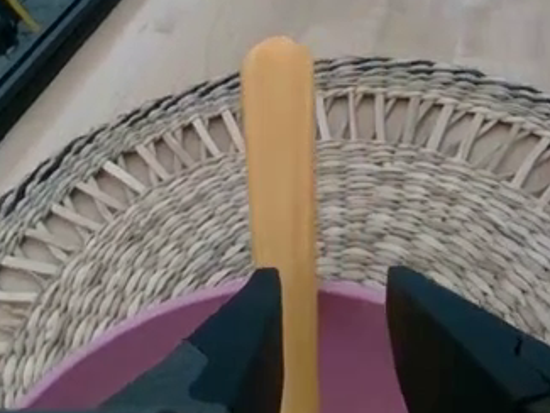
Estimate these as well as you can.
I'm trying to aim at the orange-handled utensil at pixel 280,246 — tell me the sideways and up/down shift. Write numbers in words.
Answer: ten millimetres left / four millimetres up
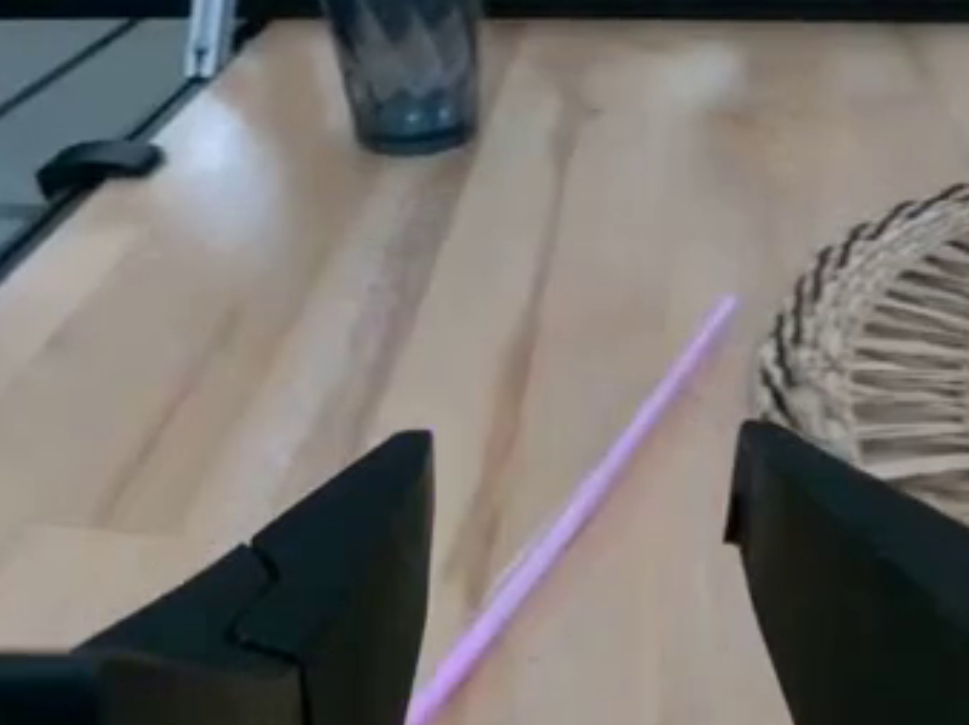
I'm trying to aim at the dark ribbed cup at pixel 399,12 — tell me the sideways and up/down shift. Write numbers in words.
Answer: fifty-two millimetres left / thirty millimetres up
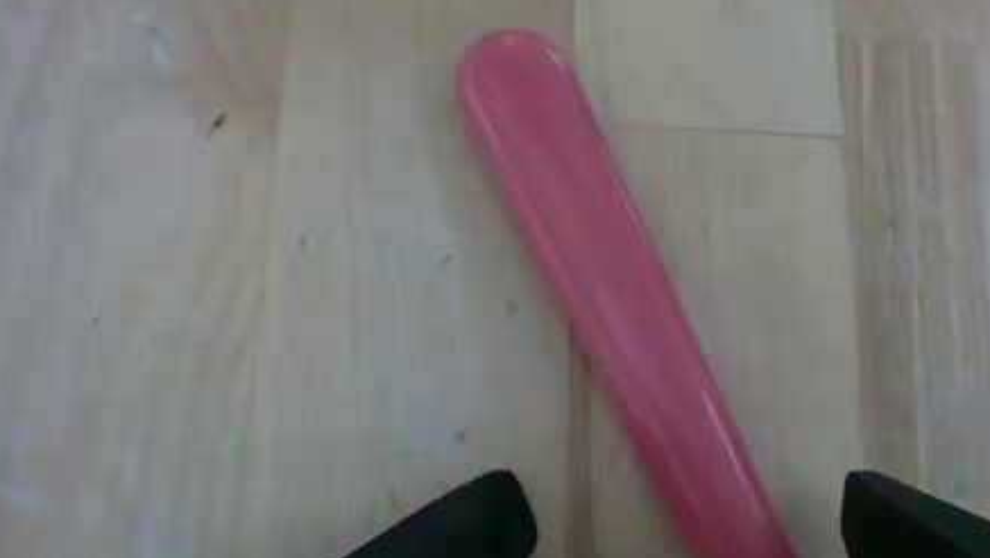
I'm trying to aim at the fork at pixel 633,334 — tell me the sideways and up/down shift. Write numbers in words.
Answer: five millimetres left / twenty-five millimetres up
